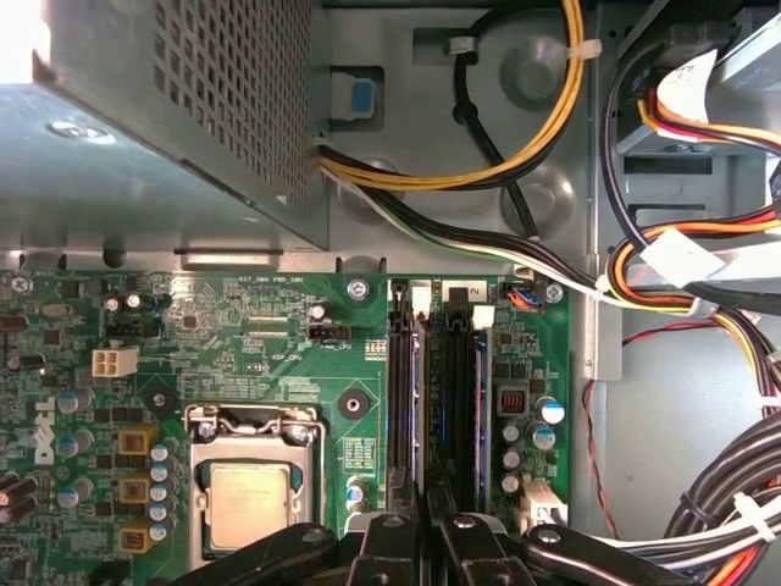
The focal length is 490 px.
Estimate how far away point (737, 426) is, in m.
0.192
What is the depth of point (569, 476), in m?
0.179
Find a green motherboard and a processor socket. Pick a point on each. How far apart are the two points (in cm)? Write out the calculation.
Green motherboard: at (270, 355), depth: about 18.4 cm
Processor socket: at (251, 487), depth: about 17.8 cm
Offset in the image plane: about 4.8 cm
Depth offset = 18.4 - 17.8 = 0.6 cm
Distance = sqrt(offset in the image plane^2 + depth offset^2) = sqrt(4.8^2 + 0.6^2) = 4.8 cm
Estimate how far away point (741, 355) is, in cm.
19.2
